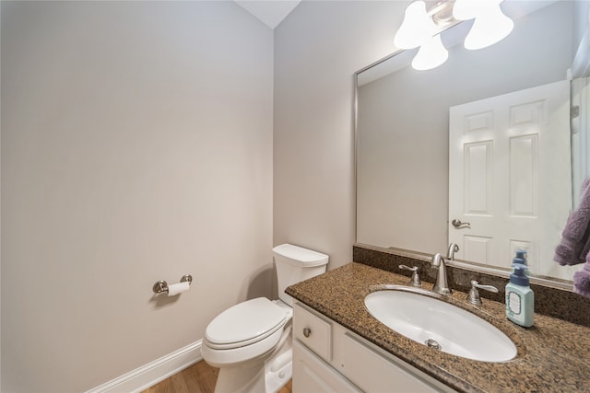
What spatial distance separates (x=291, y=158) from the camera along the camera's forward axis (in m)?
1.60

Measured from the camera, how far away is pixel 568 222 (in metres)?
0.53

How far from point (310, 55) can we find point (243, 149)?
80 cm

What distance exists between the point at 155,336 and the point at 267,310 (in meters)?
0.71

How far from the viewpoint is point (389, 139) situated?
109cm

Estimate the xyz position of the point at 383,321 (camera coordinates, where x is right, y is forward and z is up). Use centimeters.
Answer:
(32, 76, -45)

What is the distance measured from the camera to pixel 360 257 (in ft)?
3.81

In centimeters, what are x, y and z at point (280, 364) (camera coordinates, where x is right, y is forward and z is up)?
(-9, 129, -103)

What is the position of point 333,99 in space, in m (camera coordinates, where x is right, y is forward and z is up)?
(0.24, 1.32, 0.60)

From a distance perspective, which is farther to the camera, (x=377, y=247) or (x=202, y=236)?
(x=202, y=236)

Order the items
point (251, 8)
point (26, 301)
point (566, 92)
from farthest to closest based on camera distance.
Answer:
point (251, 8), point (26, 301), point (566, 92)

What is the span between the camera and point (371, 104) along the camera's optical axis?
1.15 metres

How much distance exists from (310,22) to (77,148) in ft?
5.15

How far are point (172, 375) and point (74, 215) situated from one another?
3.65ft

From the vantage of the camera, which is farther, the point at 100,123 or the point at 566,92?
the point at 100,123

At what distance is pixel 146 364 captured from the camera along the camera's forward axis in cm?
125

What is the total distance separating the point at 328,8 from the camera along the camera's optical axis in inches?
52.6

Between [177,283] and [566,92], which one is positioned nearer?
[566,92]

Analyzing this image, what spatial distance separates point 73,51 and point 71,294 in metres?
1.18

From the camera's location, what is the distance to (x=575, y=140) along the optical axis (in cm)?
64

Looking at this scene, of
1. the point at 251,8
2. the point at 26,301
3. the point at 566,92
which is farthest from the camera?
the point at 251,8

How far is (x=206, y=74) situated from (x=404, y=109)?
1.27 meters

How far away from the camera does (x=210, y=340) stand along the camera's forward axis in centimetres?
101
